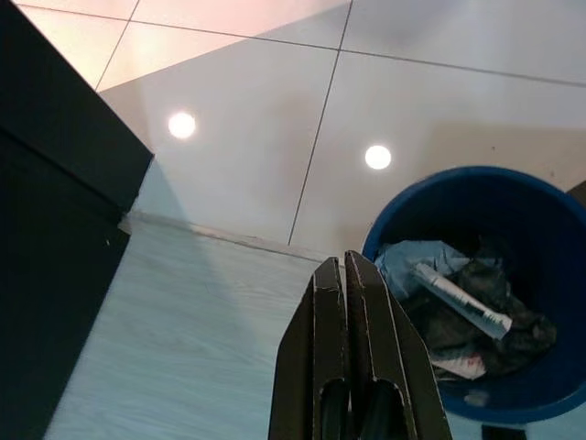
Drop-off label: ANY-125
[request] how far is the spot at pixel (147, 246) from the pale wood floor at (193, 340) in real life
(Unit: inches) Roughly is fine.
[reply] about 8in
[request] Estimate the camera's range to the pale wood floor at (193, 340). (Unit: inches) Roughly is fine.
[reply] about 27in
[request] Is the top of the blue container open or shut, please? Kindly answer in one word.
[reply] Open
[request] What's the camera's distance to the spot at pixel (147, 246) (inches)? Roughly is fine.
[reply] about 30in
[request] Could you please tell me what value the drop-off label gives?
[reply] The drop-off label gives ANY-125.
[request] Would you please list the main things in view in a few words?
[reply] Blue bin with rubbish, dark gripper, black object, tiled floor, pale wood-look floor
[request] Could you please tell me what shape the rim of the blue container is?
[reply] The rim of the blue container is round.
